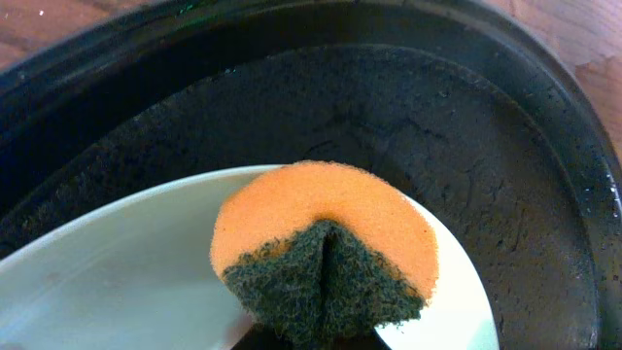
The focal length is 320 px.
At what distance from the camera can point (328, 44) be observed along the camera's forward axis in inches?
4.20

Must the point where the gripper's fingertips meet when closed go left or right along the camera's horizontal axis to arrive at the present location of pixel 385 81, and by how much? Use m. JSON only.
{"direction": "right", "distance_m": 0.028}

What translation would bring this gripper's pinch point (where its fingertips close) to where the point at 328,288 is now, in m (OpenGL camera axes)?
(0.005, 0.007, 0.020)

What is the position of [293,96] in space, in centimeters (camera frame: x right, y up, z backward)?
(-0.6, 2.6, -10.3)

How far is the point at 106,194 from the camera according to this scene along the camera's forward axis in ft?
0.259

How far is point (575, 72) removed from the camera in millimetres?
193

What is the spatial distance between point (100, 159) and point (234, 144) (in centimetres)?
3.4

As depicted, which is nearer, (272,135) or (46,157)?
(46,157)

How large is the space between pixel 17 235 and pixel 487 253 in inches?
6.86

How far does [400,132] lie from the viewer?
0.126 m

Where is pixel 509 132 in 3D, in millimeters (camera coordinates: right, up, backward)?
(97, 21, -155)

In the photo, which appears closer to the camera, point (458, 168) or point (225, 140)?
point (225, 140)

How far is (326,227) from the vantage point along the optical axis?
7.5cm

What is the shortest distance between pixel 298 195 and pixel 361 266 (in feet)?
0.077

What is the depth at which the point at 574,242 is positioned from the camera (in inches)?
7.29

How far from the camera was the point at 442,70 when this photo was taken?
133 mm

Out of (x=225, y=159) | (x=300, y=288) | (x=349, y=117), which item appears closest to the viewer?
(x=300, y=288)

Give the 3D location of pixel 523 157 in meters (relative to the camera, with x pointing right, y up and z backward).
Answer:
(0.108, 0.009, -0.161)

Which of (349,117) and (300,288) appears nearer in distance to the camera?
(300,288)

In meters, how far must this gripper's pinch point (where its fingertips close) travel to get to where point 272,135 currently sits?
0.048

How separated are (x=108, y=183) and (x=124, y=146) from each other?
0.010 metres

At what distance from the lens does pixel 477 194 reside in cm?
14.9

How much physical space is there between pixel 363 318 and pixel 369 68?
3.42 inches

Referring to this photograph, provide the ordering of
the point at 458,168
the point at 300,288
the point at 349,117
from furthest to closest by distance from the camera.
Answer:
the point at 458,168 → the point at 349,117 → the point at 300,288

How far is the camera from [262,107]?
99 millimetres

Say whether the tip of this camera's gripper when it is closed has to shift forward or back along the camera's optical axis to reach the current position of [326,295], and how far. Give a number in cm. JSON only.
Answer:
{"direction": "back", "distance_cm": 1.9}
